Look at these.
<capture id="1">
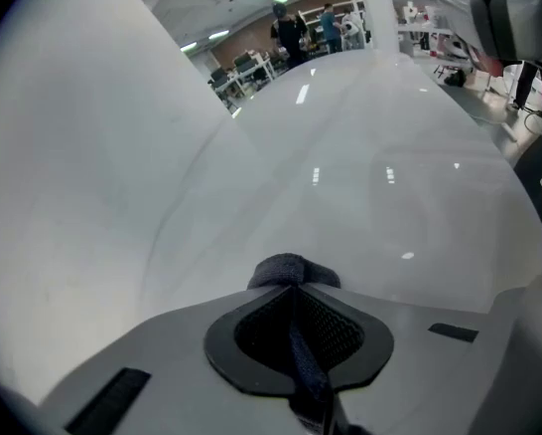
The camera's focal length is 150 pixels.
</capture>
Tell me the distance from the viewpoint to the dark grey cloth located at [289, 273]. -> 0.103 meters.
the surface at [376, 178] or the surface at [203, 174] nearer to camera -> The surface at [376, 178].
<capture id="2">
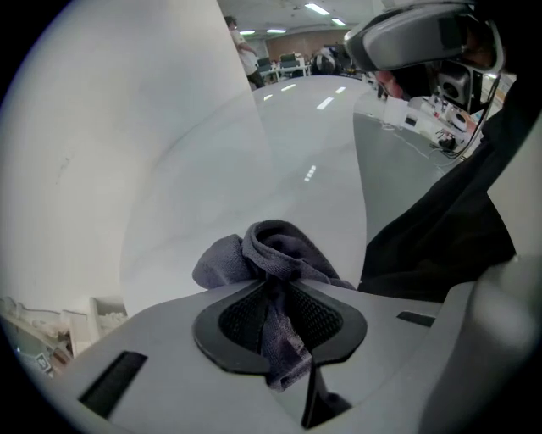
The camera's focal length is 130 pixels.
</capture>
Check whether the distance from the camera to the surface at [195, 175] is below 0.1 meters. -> No.
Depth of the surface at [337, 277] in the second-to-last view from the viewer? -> 0.109 meters.
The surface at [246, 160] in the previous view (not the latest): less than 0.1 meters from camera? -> No.
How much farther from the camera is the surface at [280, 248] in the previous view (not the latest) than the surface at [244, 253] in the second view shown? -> 0.037 meters.
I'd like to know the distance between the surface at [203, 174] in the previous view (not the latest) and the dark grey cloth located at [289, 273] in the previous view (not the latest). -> 0.268 meters.
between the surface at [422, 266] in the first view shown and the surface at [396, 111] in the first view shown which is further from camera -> The surface at [396, 111] in the first view shown.
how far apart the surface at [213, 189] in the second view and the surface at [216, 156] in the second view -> 0.086 meters.
